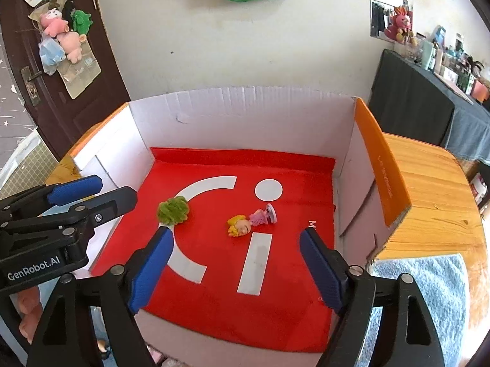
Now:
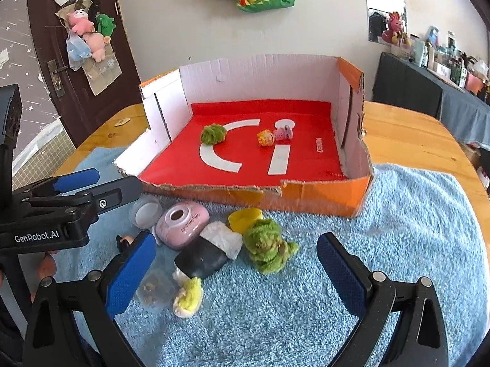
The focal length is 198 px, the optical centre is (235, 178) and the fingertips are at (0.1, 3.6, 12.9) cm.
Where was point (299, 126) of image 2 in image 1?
[287, 193]
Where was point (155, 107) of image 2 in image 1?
[99, 172]
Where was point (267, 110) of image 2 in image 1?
[246, 164]
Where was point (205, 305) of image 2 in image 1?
out of view
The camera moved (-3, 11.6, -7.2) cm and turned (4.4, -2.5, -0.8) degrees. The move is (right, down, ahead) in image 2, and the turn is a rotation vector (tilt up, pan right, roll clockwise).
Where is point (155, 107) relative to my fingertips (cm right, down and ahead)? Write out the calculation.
Same point in image 1: (99, 172)
Lens distortion: too large to triangulate
Depth ~ 27.6 cm
Right of the camera ~ -12.4 cm
Down from the camera ~ -11.0 cm
From the fingertips = (right, down, depth) - fingertips = (-12.4, -11.0, 27.6) - (0.1, 3.6, 12.9) = (-12.5, -14.6, 14.7) cm
Would the fingertips close on that exact spot? no
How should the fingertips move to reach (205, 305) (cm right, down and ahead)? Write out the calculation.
Same point in image 1: out of view, so can't triangulate
Depth ~ 13.1 cm
Right of the camera ~ -2.3 cm
Down from the camera ~ 10.1 cm
From the fingertips = (right, down, depth) - fingertips = (-2.3, 10.1, 13.1) - (0.1, 3.6, 12.9) = (-2.4, 6.5, 0.2) cm
Would the fingertips close on that exact spot? no
